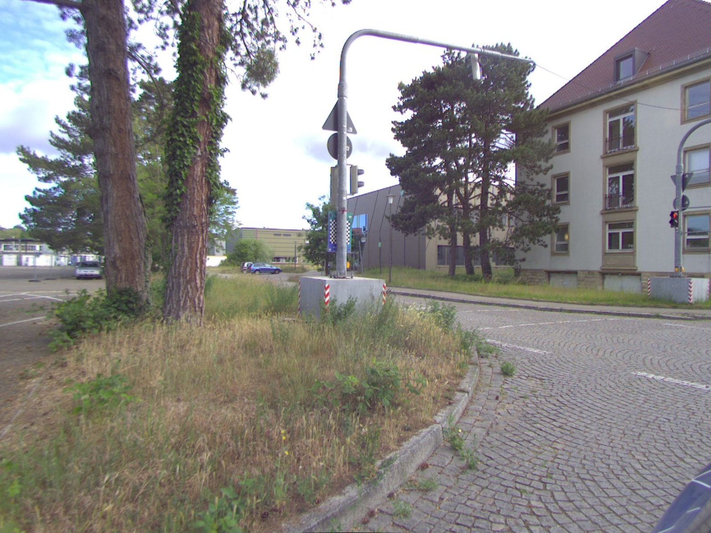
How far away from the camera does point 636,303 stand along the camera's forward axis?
1599 centimetres

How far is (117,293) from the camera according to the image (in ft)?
25.6

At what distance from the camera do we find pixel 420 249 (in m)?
46.5

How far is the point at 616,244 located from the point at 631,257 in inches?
113

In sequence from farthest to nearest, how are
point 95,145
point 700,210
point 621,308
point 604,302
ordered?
point 700,210 > point 604,302 > point 621,308 > point 95,145

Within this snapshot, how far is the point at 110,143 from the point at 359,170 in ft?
15.6

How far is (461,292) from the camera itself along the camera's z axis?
2099 cm

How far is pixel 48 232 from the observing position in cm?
3574

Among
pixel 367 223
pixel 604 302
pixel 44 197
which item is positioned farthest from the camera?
pixel 367 223

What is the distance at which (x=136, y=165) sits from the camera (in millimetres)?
7814

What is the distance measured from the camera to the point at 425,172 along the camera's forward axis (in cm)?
2978

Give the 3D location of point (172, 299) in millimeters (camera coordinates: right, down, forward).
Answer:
(-3081, 535, 7406)

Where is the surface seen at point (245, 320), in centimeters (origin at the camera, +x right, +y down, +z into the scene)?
(-198, 93, 791)

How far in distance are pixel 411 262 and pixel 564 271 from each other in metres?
18.4

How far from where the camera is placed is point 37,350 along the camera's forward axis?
6.39 meters

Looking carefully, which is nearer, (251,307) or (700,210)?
(251,307)

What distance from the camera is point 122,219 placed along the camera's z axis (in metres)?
7.67

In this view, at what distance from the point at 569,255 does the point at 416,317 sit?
26688 millimetres

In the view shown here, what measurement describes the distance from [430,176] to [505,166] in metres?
6.91

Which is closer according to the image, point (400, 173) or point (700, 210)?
point (700, 210)

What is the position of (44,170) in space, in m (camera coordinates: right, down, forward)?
(-26.75, -7.95, 37.57)

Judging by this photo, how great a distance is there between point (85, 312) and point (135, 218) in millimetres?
1898

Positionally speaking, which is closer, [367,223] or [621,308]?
[621,308]
